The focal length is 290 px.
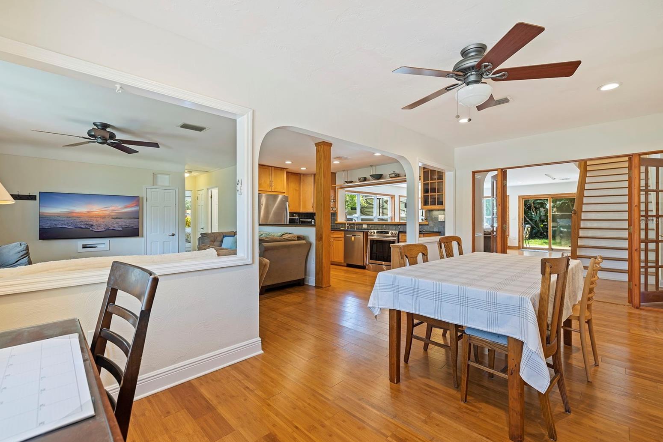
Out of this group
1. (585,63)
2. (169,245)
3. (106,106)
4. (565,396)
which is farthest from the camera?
(169,245)

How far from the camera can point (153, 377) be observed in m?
1.94

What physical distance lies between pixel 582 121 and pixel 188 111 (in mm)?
5131

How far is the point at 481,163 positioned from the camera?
5119 millimetres

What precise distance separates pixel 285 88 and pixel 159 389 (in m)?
2.55

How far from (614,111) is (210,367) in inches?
204

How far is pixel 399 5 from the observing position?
70.2 inches

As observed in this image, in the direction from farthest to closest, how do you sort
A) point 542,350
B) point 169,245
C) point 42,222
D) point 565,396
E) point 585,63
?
point 169,245 → point 42,222 → point 585,63 → point 565,396 → point 542,350

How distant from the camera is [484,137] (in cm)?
468

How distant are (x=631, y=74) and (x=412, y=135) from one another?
2.31 m

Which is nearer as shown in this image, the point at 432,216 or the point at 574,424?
the point at 574,424

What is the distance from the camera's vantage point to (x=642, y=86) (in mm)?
2828

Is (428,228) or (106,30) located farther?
(428,228)

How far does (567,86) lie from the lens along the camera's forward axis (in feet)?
9.38

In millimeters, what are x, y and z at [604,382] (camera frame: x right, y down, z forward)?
(1891, 1120, 1988)

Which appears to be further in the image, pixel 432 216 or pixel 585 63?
pixel 432 216

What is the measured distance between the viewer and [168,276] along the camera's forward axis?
2.01 m

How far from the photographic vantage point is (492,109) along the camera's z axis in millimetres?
3495

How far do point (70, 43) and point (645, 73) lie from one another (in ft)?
14.5

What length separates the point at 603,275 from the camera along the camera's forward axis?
5417 millimetres

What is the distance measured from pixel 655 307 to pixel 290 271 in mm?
4902

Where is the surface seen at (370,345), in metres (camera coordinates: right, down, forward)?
(0.35, 1.12, 2.61)

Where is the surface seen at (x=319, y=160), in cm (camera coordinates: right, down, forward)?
(-18, -97, 470)
